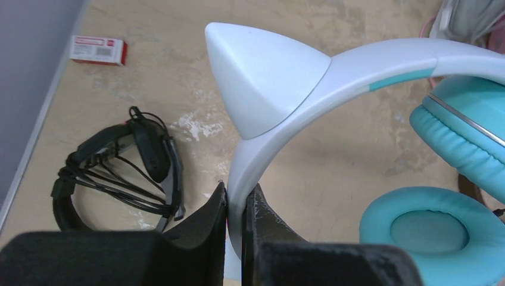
The small red-and-white box at <98, 49> is approximately 4.0 cm in width.
Measured from the camera, the black headphones at <119, 173> is 38.3 cm away.
Relative to the camera, the small red-and-white box at <98, 49> sits at a depth of 38.7 cm.
In the comparison between the round teal cushions at <429, 232> and the teal-and-white headphones at <286, 95>, the closer to the camera is the teal-and-white headphones.
